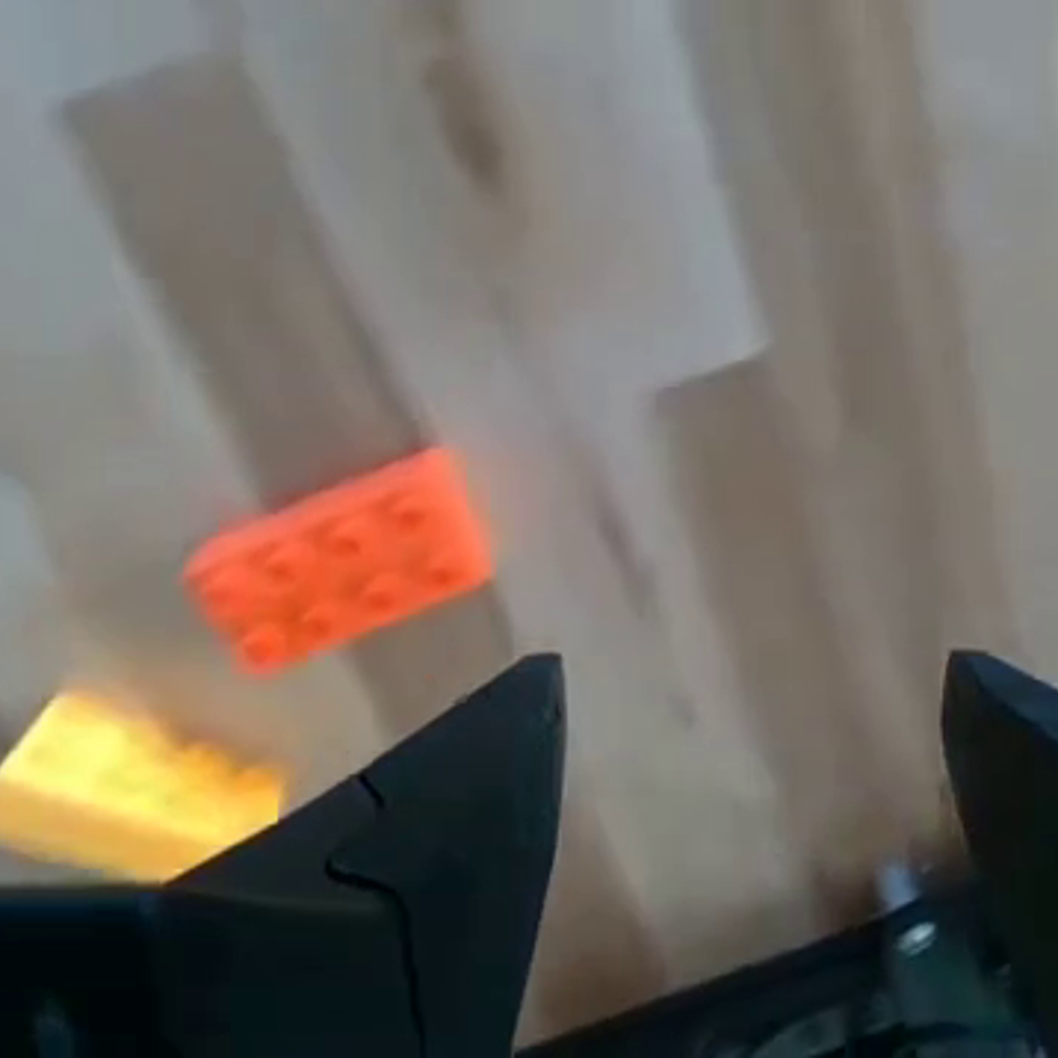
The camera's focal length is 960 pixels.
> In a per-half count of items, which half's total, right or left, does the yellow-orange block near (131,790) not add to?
right
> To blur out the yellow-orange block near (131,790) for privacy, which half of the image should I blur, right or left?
left
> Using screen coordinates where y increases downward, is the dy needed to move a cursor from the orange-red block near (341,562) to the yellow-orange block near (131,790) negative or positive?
positive
